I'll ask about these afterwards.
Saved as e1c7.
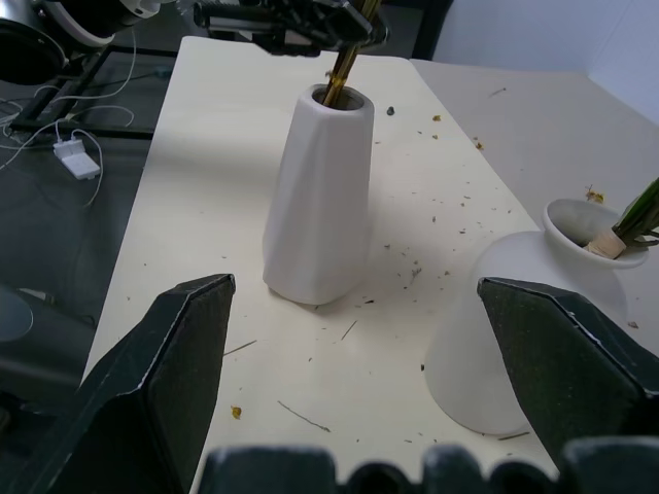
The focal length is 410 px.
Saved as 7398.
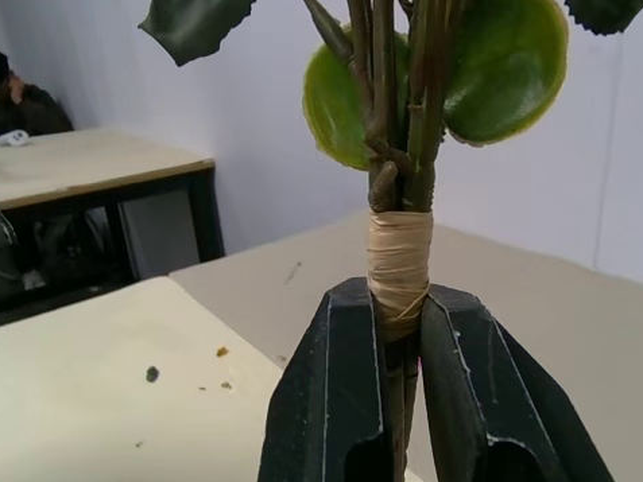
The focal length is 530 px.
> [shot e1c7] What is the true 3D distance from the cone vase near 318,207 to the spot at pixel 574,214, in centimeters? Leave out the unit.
13.7
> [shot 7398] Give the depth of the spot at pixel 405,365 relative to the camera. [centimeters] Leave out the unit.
9.2
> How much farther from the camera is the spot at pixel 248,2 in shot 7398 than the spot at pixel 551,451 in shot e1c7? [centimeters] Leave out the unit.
2.0
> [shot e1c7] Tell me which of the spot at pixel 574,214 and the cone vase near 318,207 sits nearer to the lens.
spot at pixel 574,214
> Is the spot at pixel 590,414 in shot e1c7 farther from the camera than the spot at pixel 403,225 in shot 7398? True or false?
False
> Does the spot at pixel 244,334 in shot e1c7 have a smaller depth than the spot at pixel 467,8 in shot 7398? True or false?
False
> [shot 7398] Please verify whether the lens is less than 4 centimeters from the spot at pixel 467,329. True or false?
False
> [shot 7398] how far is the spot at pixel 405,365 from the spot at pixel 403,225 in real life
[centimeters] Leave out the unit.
2.5
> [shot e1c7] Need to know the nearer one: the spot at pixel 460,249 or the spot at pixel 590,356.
spot at pixel 590,356
